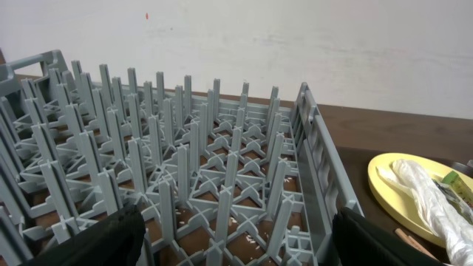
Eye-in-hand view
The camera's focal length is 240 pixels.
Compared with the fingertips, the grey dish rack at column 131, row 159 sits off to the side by 11.9 centimetres to the left.
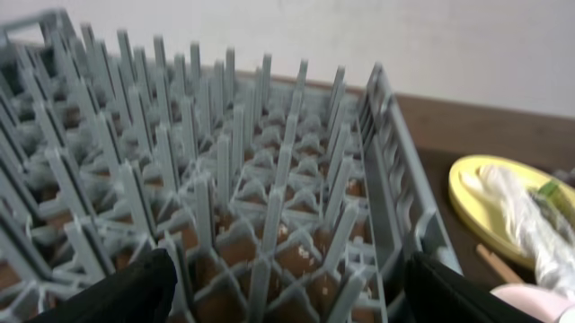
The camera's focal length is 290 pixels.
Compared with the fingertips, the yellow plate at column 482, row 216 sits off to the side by 22.7 centimetres to the right.
